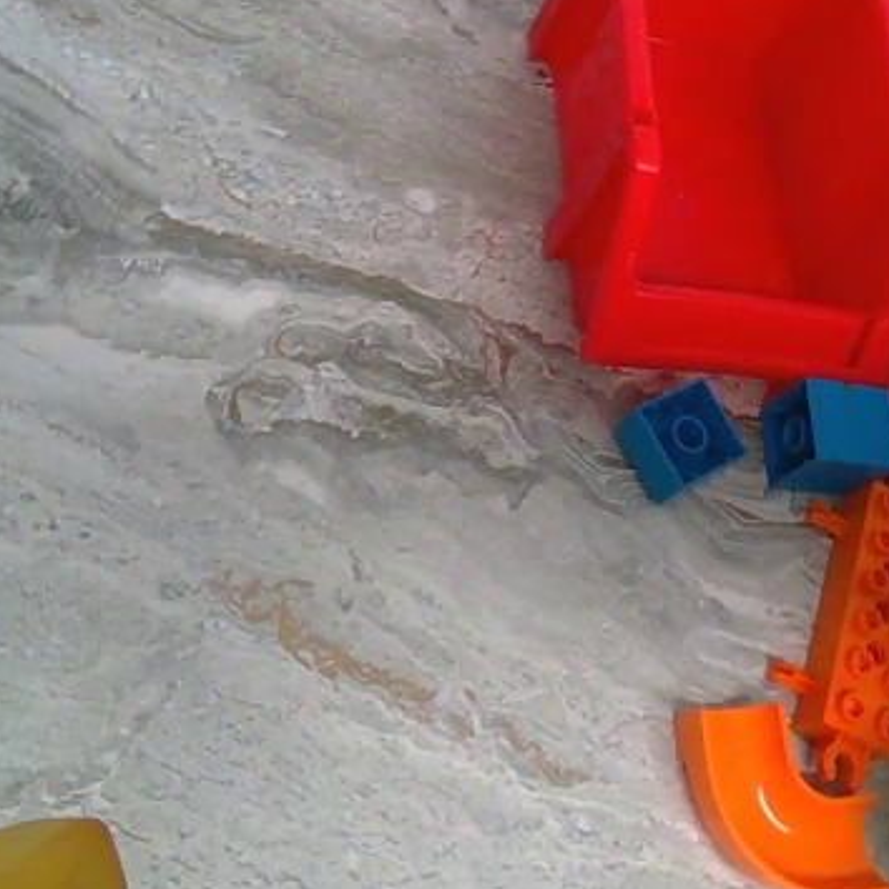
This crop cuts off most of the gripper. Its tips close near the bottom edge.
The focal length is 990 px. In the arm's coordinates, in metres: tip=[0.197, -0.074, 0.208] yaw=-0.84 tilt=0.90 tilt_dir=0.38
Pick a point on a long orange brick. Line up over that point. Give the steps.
Long orange brick: pixel (877, 626)
Where the gripper would land: (312, 880)
Offset right in the picture ≈ 0.180 m
Offset up in the picture ≈ 0.083 m
Picture right, in the arm's axes = (cos(yaw), sin(yaw)) = (cos(-0.84), sin(-0.84)) = (0.667, -0.745)
Picture up, in the arm's axes = (-sin(yaw), cos(yaw)) = (0.745, 0.667)
Move = offset right · picture right + offset up · picture up = 0.180 · (0.667, -0.745) + 0.083 · (0.745, 0.667) = (0.182, -0.079) m
Goal = tip + move = (0.197, -0.074) + (0.182, -0.079) = (0.379, -0.153) m
Distance to move = √(0.182² + (-0.079)²) = 0.198 m
Already lined up (within 0.02 m)? 0.198 ≥ 0.02, so no
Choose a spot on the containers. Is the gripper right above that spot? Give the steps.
Containers: pixel (759, 124)
Where the gripper would land: (312, 880)
Offset right in the picture ≈ 0.151 m
Offset up in the picture ≈ 0.301 m
Picture right, in the arm's axes = (cos(yaw), sin(yaw)) = (cos(-0.84), sin(-0.84)) = (0.667, -0.745)
Picture up, in the arm's axes = (-sin(yaw), cos(yaw)) = (0.745, 0.667)
Move = offset right · picture right + offset up · picture up = 0.151 · (0.667, -0.745) + 0.301 · (0.745, 0.667) = (0.325, 0.088) m
Goal = tip + move = (0.197, -0.074) + (0.325, 0.088) = (0.522, 0.014) m
Distance to move = √(0.325² + 0.088²) = 0.337 m
Lined up (within 0.02 m)? 0.337 ≥ 0.02, so no
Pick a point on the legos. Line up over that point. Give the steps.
Legos: pixel (860, 438)
Where the gripper would land: (312, 880)
Offset right in the picture ≈ 0.171 m
Offset up in the picture ≈ 0.149 m
Picture right, in the arm's axes = (cos(yaw), sin(yaw)) = (cos(-0.84), sin(-0.84)) = (0.667, -0.745)
Picture up, in the arm's axes = (-sin(yaw), cos(yaw)) = (0.745, 0.667)
Move = offset right · picture right + offset up · picture up = 0.171 · (0.667, -0.745) + 0.149 · (0.745, 0.667) = (0.225, -0.028) m
Goal = tip + move = (0.197, -0.074) + (0.225, -0.028) = (0.422, -0.102) m
Distance to move = √(0.225² + (-0.028)²) = 0.227 m
Already lined up (within 0.02 m)? 0.227 ≥ 0.02, so no
